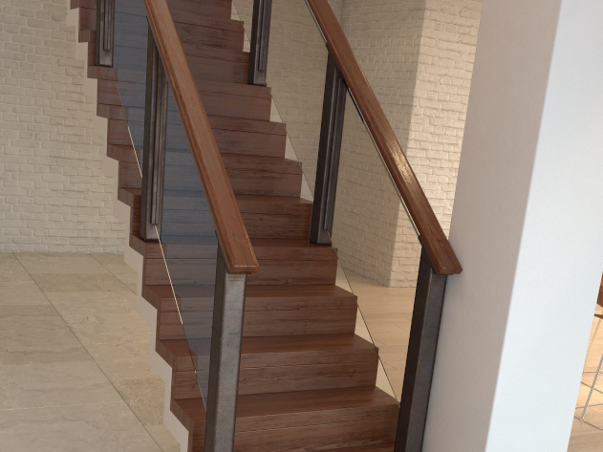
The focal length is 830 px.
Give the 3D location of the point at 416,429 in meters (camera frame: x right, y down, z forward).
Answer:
(0.50, 0.88, 3.51)

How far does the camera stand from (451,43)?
310 inches

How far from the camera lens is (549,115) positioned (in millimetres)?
3009

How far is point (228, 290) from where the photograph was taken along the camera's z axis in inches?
119

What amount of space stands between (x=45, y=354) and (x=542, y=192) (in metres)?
3.26

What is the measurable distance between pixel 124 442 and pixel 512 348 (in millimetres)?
1862

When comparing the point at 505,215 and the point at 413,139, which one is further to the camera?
the point at 413,139

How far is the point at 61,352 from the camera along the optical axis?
5105 mm

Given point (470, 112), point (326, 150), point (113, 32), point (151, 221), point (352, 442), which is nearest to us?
point (470, 112)

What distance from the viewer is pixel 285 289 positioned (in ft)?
13.4

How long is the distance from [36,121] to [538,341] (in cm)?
593

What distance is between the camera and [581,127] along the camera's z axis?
3.09 meters

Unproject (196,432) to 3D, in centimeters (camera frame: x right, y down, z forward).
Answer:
(-42, 82, 327)

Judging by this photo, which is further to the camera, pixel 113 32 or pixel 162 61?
pixel 113 32

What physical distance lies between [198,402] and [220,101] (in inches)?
81.2

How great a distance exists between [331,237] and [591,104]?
1559mm

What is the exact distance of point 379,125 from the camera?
3849mm

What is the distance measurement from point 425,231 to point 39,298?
12.7ft

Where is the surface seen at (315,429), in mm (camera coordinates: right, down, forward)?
(60, 875, 3519)

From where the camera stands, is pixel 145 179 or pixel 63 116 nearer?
pixel 145 179

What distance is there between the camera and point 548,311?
3180mm

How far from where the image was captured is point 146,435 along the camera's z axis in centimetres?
394

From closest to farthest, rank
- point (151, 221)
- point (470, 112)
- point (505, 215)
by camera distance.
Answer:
point (505, 215) → point (470, 112) → point (151, 221)
